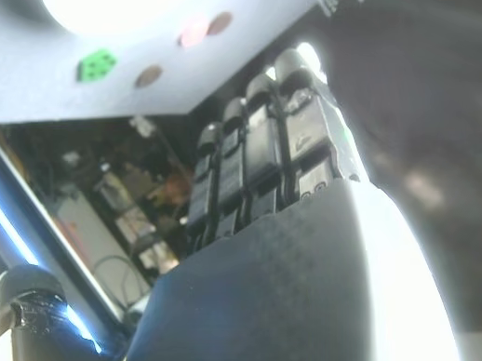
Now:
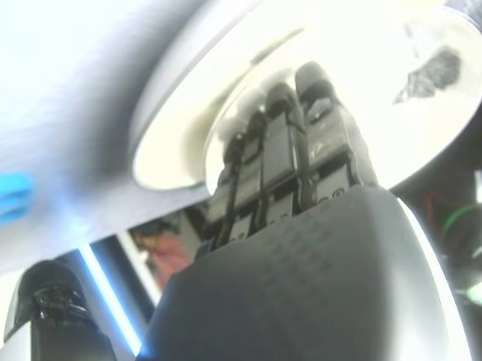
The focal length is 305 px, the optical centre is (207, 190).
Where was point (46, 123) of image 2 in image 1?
out of view
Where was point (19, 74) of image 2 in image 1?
out of view
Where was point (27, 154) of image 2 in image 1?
out of view
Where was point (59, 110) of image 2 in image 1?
out of view
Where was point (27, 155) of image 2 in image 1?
out of view
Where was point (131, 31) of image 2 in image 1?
out of view
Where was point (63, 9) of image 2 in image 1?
out of view
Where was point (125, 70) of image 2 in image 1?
out of view
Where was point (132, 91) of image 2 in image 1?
out of view
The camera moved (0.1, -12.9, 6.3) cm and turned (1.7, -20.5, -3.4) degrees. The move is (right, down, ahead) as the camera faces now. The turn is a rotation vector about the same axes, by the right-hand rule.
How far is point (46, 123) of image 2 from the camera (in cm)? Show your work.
Same point in image 1: out of view, so can't triangulate
Estimated depth: about 11.8 cm
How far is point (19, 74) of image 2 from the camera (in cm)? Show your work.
Same point in image 1: out of view, so can't triangulate
Estimated depth: about 9.2 cm
